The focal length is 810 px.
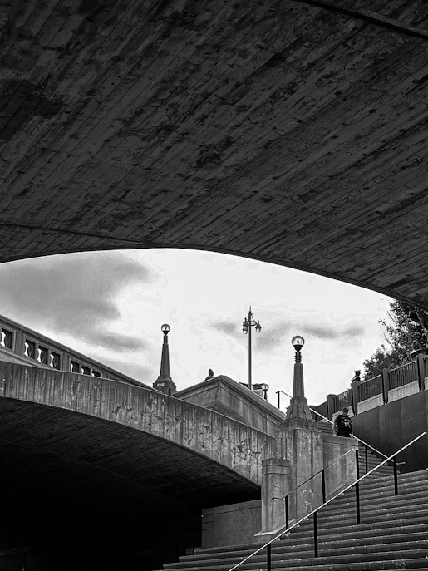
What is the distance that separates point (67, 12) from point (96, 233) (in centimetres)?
334

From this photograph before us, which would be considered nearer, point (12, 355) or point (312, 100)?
point (312, 100)

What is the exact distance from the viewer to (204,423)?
20.4 m

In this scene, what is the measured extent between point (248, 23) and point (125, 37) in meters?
0.92

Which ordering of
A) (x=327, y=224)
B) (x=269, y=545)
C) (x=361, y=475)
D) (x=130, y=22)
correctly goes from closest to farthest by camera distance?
(x=130, y=22), (x=327, y=224), (x=269, y=545), (x=361, y=475)

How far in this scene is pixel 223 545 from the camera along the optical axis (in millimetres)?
20989

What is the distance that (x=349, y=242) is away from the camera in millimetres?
9606

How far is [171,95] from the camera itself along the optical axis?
278 inches

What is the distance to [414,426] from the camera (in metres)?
23.3

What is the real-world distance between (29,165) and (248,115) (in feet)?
6.93

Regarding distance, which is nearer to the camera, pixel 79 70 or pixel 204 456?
pixel 79 70

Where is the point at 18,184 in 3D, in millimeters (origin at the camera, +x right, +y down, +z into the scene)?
(-1850, -946, 8164)

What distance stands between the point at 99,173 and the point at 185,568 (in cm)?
1251

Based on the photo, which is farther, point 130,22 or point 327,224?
point 327,224

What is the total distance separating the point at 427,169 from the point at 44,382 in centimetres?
1145

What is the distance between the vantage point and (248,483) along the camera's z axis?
21.1 m

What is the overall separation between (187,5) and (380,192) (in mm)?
3339

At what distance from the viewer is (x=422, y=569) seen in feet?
36.9

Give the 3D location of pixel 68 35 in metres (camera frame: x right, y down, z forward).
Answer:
(-1.05, -1.81, 6.35)

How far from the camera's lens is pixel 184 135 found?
7584mm

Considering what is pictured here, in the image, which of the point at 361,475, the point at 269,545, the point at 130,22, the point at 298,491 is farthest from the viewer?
the point at 361,475

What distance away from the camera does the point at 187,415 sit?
2012 cm

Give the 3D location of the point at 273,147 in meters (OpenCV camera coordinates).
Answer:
(0.57, -1.29, 7.84)
